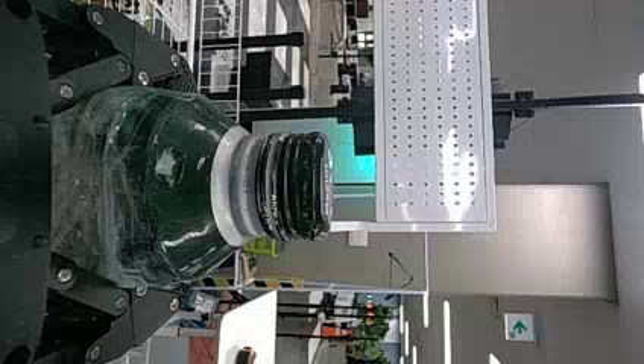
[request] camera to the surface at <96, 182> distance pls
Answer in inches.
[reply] The depth is 3.8 in.
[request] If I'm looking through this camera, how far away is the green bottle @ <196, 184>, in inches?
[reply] The depth is 3.9 in.
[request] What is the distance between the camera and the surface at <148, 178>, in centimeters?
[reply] It's about 9.5 cm away.
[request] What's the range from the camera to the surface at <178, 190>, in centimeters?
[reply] I'd say 9.8 cm.
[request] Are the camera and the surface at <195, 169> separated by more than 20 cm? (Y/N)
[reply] N
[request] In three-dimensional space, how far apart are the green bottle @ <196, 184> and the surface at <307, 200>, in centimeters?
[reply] About 3.4 cm, straight-line.
